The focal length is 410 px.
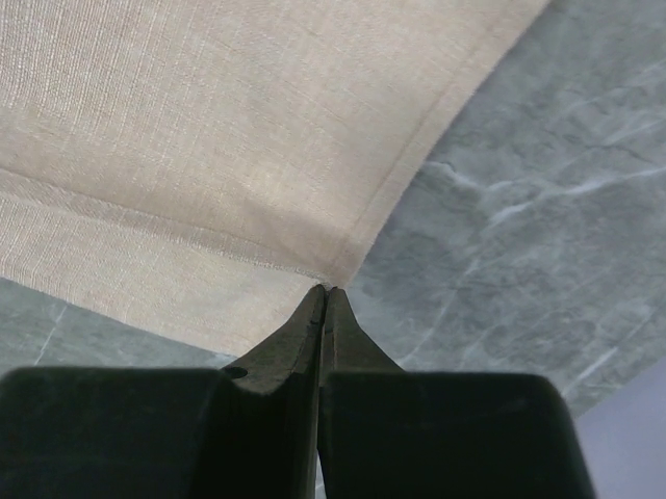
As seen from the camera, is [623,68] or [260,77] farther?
[623,68]

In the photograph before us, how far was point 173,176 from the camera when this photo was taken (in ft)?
0.535

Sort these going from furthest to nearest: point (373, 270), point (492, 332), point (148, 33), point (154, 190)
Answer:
point (492, 332), point (373, 270), point (154, 190), point (148, 33)

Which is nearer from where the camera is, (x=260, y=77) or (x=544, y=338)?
(x=260, y=77)

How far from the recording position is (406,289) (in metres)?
0.210

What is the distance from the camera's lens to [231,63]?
146mm

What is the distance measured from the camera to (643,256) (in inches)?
8.81

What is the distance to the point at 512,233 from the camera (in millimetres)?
203

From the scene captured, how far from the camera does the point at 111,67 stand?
5.56 inches

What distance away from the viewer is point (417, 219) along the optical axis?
19.1cm

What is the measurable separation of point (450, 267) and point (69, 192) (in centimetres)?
17.2

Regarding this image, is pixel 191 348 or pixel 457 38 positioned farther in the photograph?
pixel 191 348

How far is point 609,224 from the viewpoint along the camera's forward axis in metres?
0.209

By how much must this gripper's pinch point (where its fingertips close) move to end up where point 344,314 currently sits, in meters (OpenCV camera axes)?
(0.006, 0.000, -0.035)

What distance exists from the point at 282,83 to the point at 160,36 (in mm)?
43

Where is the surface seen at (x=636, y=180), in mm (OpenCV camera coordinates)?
(145, -33, 198)

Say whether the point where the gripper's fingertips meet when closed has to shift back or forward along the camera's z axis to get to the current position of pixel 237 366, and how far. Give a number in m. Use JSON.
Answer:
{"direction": "back", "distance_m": 0.069}

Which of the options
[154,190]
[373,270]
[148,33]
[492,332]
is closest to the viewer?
[148,33]

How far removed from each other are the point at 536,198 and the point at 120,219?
0.187 m

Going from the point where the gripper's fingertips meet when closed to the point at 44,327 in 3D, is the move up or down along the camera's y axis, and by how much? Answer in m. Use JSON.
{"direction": "down", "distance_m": 0.019}

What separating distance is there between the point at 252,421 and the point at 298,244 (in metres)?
0.142

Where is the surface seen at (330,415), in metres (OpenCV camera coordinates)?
(-0.001, 0.013, 0.032)

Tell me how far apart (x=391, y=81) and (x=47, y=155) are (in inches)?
5.25

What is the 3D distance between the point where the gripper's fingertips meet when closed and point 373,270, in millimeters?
56

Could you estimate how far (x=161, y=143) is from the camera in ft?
0.513

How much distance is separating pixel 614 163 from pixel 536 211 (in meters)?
0.041

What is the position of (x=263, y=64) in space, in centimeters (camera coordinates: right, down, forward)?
(-2.8, -6.6, 14.8)
